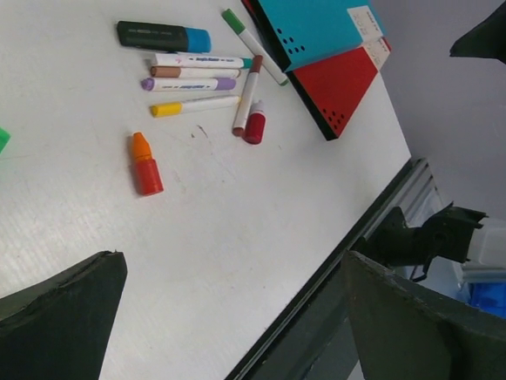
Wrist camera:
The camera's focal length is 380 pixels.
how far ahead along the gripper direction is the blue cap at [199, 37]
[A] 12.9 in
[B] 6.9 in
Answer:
[A]
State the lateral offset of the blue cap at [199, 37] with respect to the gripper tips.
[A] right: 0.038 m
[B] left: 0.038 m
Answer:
[B]
